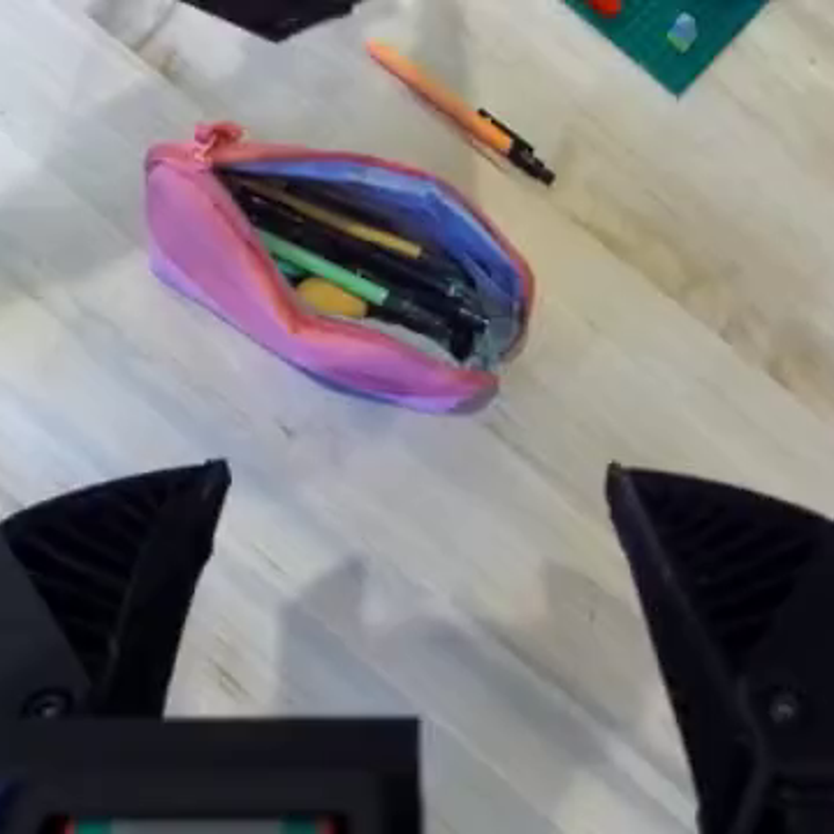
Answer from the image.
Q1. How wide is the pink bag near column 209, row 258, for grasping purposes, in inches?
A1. 4.4 in

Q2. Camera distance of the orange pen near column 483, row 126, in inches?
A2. 20.7 in

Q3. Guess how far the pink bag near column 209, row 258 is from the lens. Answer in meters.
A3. 0.450 m

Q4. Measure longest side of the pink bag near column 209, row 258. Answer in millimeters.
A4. 212 mm

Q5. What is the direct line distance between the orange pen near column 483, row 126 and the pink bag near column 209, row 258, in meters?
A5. 0.194 m

